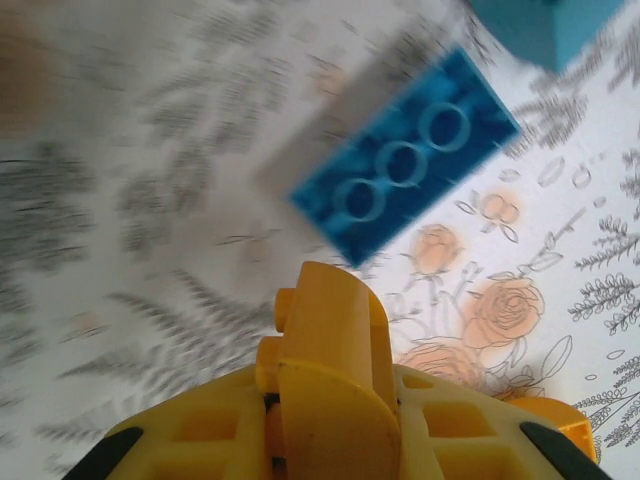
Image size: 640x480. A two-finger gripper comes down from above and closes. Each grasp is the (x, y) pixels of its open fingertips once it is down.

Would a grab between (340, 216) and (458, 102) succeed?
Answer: No

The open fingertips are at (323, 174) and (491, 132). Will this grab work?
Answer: No

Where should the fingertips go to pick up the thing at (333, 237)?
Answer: [[343, 101], [448, 217]]

